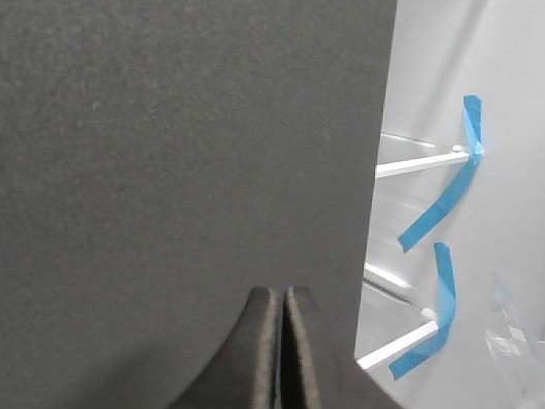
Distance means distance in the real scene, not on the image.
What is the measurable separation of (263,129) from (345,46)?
0.206 ft

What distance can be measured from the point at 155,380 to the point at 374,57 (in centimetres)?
20.0

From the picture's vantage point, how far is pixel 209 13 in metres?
0.204

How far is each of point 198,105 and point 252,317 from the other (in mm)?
133

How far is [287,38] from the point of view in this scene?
23.1 centimetres

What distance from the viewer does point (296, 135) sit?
0.830ft

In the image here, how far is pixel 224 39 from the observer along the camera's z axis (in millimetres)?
212

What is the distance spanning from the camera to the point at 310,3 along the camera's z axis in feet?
0.761

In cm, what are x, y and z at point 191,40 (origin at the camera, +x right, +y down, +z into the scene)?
(-3.3, -6.7, 20.2)

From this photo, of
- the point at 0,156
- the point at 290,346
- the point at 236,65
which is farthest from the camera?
the point at 236,65

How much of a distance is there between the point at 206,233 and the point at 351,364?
15.9cm

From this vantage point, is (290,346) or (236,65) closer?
(290,346)

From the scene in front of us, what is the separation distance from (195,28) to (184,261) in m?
0.103

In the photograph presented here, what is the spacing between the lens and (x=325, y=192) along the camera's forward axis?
11.06 inches

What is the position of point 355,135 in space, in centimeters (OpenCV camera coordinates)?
(4.7, -3.9, 28.1)

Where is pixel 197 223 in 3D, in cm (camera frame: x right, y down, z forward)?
(-3.5, 0.9, 23.2)

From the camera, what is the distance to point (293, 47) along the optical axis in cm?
23.4

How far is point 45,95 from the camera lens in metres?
0.173

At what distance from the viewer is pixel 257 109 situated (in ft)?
0.767

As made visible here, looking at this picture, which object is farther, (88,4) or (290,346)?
(88,4)

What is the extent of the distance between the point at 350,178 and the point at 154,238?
123mm

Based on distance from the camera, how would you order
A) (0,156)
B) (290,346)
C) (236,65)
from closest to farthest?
(290,346), (0,156), (236,65)

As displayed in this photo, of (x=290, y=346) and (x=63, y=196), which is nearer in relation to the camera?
(x=290, y=346)
